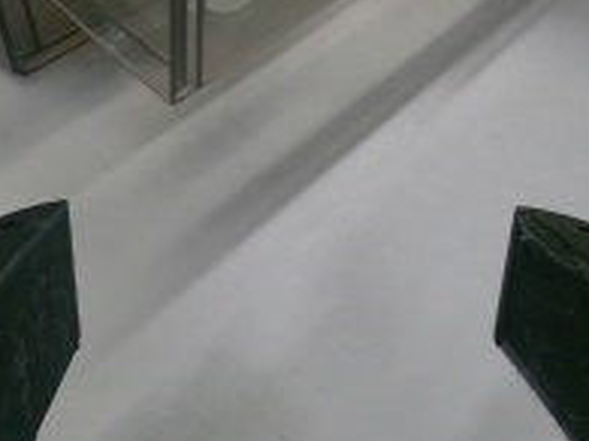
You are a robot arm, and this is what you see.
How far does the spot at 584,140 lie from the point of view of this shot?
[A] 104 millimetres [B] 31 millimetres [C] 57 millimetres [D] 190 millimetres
D
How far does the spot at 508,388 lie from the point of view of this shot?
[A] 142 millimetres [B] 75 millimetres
A
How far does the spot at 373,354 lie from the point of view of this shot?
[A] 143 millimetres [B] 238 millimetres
A
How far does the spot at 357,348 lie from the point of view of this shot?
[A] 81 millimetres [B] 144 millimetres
B
